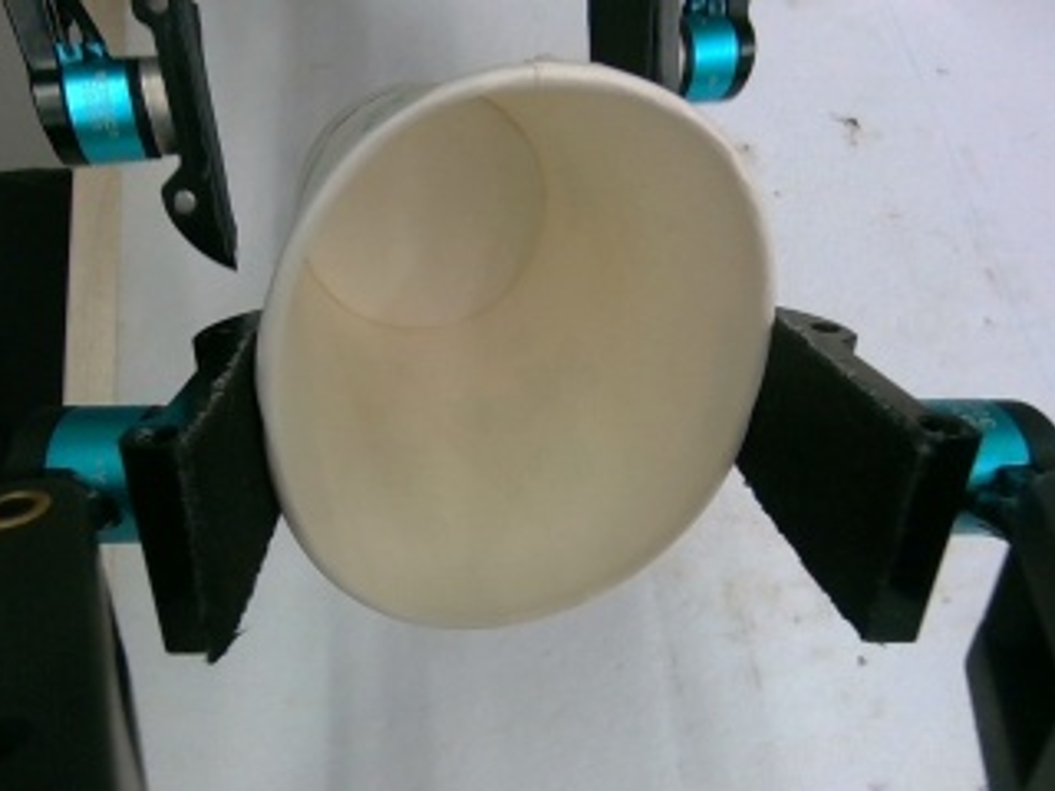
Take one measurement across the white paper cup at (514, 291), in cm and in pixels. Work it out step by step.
Actual size ~ 7.2 cm
Edge pixels: (514, 67), (514, 621)
Size in the image = 621 - 67 = 554 px
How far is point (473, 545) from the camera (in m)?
0.10
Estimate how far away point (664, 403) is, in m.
0.11
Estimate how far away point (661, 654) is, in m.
0.19
